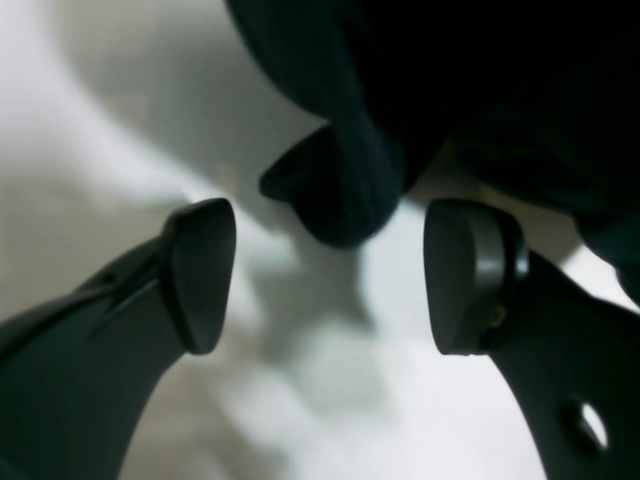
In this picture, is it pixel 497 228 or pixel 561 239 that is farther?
pixel 561 239

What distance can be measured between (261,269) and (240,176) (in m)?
0.045

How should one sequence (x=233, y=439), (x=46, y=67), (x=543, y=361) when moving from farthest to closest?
(x=46, y=67) > (x=233, y=439) > (x=543, y=361)

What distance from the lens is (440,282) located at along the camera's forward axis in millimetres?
94

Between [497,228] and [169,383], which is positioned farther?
[169,383]

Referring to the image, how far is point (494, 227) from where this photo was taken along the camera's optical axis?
0.252 feet

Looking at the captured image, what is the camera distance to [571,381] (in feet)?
0.212

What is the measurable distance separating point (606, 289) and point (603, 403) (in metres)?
0.124

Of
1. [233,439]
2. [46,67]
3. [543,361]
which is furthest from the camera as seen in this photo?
[46,67]

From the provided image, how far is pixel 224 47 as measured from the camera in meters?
0.193

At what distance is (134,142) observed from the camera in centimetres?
17.1

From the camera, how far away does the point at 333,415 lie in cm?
13.3

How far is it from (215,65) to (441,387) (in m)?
0.185

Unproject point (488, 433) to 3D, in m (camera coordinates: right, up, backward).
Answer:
(0.064, -0.073, -0.133)

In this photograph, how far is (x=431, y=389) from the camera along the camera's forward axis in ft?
0.451

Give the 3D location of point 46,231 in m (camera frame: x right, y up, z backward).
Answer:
(-0.111, 0.003, -0.153)

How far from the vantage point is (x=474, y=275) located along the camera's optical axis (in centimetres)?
7.5

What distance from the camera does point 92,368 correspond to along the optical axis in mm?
67

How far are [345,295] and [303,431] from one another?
5.3 centimetres

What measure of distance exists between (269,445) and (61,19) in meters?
0.234

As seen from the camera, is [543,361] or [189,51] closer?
[543,361]

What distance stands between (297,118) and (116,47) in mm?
102

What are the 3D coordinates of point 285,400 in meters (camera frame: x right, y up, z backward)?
(-0.012, -0.059, -0.134)
